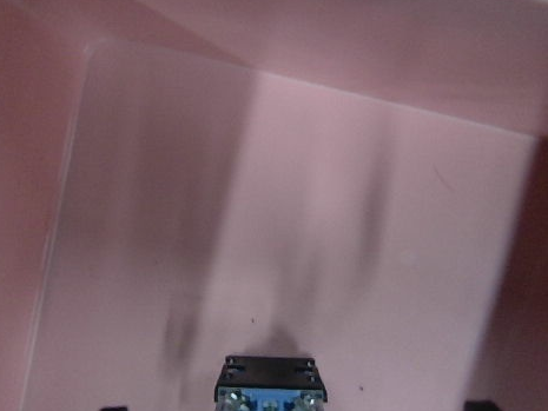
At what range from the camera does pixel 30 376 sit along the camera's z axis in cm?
19.1

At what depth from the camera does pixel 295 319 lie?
0.630 feet

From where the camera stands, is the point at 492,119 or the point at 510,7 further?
the point at 492,119

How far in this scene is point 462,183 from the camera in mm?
189

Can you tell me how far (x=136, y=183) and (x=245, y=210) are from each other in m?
0.039

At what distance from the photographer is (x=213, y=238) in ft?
0.621

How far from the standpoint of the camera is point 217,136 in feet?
0.612

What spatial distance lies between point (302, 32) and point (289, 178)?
2.44 inches

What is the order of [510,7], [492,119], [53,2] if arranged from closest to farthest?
1. [510,7]
2. [53,2]
3. [492,119]

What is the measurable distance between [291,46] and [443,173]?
2.86 inches

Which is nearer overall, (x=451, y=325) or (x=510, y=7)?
(x=510, y=7)

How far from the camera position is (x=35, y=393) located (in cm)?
19.1

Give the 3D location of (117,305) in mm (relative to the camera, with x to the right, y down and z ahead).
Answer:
(-55, 35, 190)

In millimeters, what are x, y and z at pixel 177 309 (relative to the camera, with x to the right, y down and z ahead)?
(-34, 37, 191)

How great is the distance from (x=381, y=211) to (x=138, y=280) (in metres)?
0.088

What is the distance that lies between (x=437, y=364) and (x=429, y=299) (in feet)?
0.077

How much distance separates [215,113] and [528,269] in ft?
0.394

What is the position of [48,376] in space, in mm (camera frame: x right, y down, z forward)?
(-80, 61, 191)

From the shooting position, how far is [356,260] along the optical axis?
0.626ft

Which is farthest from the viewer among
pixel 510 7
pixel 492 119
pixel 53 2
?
pixel 492 119

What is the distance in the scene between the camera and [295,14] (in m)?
0.124

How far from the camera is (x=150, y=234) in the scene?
18.8 centimetres
